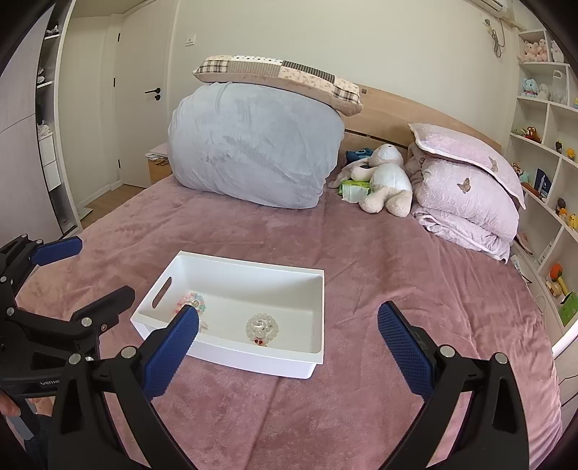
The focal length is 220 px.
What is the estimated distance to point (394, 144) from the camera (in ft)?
3.61

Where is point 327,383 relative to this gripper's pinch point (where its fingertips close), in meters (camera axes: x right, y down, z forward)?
(0.060, 0.189, 0.165)

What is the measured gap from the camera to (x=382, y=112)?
1.03 metres

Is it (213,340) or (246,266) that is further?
(246,266)

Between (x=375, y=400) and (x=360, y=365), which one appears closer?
(x=375, y=400)

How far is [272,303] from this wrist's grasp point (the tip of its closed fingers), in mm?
312

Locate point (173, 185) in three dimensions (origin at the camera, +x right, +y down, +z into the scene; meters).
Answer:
(-0.454, -0.218, 0.774)

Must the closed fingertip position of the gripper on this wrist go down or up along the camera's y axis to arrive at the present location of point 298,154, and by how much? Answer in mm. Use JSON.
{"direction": "up", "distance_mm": 277}

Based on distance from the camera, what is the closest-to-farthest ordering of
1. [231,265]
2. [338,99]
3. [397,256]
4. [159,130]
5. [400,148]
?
[231,265] < [397,256] < [338,99] < [400,148] < [159,130]

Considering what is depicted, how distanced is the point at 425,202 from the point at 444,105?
31.35 inches

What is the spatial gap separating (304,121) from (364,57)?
88.6 centimetres

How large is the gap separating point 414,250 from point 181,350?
64.8 centimetres

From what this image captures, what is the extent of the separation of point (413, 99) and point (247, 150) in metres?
1.09

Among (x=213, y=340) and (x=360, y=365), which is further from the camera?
(x=360, y=365)

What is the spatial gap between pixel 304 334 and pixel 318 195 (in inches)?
17.89

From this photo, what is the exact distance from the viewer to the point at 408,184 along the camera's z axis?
0.78m

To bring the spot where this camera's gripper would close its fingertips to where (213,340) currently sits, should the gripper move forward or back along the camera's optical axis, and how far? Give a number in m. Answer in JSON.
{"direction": "forward", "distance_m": 0.125}

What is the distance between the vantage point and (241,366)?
29.9cm

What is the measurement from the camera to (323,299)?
12.88 inches

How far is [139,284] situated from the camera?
0.40 meters

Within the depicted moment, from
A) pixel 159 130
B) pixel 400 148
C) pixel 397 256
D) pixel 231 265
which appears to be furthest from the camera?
pixel 159 130

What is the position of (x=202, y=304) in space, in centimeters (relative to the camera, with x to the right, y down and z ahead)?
(-17.5, 13.1, 41.8)

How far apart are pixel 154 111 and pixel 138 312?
1.93 m

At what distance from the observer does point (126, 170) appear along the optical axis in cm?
186.2

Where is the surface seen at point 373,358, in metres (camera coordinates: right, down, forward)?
(0.149, 0.207, 0.330)

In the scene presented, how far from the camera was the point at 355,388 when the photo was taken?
0.937 feet

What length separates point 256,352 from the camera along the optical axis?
0.813 ft
